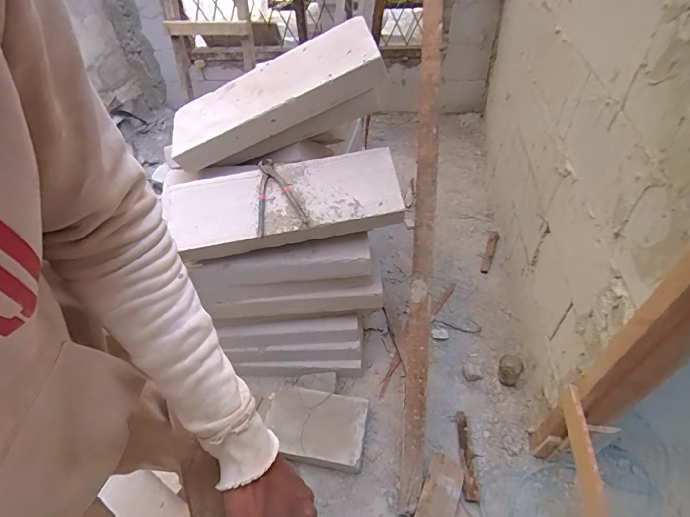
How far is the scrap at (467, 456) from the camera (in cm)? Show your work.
Edge pixels: (462, 411), (471, 502)
Real span ≈ 27.0 cm
Span in the image = √((471 - 462)² + (502 - 411)²) = 91 px
Focal length ≈ 390 px
Depth = focal length · real span / span in the image = 390 · 27.0 / 91 = 115.7 cm
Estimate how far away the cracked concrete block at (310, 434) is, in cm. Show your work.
Edge pixels: (264, 419), (364, 436)
Real span ≈ 32.0 cm
Span in the image = √((364 - 264)² + (436 - 419)²) = 101 px
Depth = focal length · real span / span in the image = 390 · 32.0 / 101 = 123.6 cm
